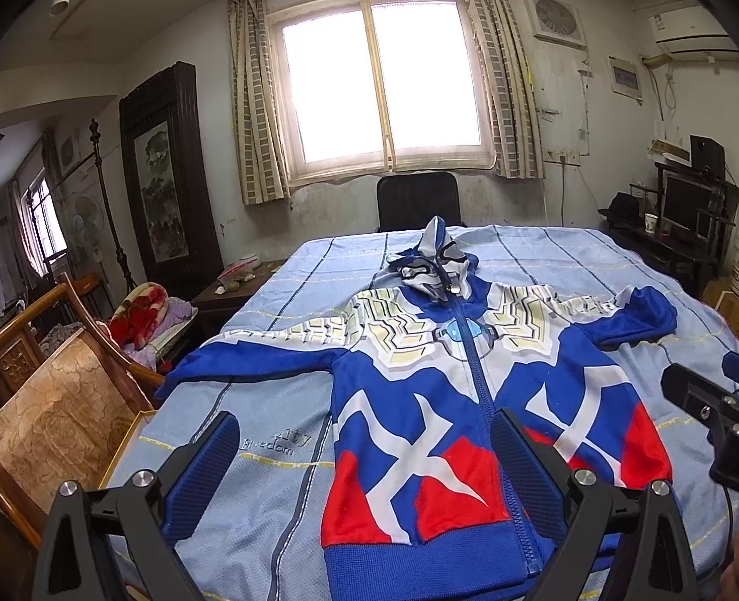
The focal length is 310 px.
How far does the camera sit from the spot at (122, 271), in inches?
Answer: 69.5
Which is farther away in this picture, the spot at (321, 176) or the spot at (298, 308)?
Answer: spot at (321, 176)
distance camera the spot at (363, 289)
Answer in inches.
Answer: 22.6
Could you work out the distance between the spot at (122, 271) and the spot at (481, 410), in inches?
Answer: 97.4
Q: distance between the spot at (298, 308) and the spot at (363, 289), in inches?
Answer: 4.9
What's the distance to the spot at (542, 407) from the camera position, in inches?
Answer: 10.3
